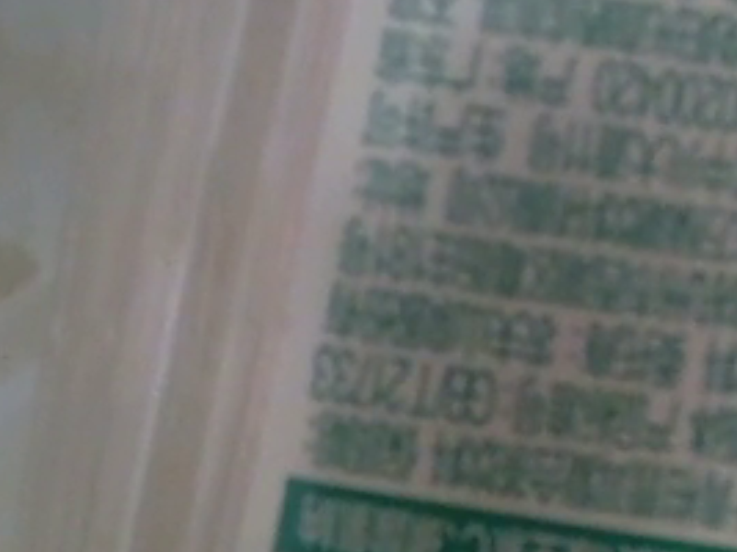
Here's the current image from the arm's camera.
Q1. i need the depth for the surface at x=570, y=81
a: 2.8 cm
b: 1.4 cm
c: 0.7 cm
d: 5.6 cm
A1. d: 5.6 cm

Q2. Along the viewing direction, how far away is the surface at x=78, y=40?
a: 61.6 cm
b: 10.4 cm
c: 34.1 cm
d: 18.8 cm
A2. b: 10.4 cm

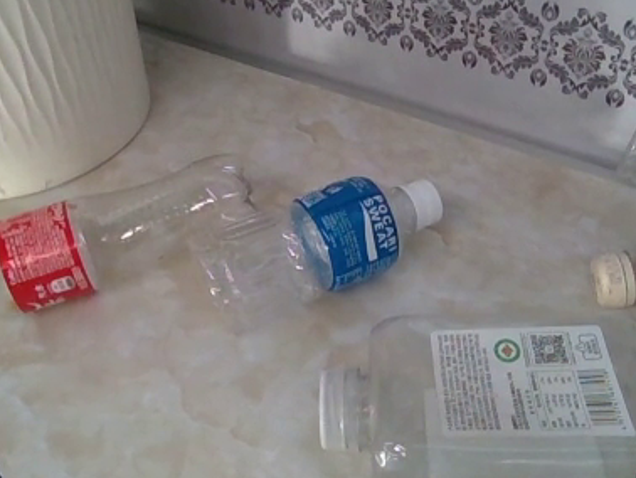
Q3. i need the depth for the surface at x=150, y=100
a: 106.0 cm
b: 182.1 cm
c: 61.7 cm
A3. c: 61.7 cm

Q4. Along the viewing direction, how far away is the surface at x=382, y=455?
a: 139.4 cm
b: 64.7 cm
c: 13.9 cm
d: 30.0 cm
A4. d: 30.0 cm

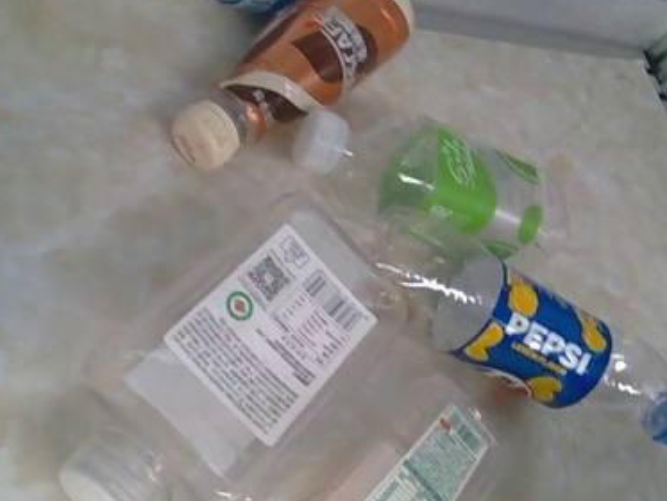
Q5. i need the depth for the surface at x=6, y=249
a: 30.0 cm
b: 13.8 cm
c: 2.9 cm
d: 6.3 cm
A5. a: 30.0 cm

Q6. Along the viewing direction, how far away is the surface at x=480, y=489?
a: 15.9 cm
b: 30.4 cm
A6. b: 30.4 cm

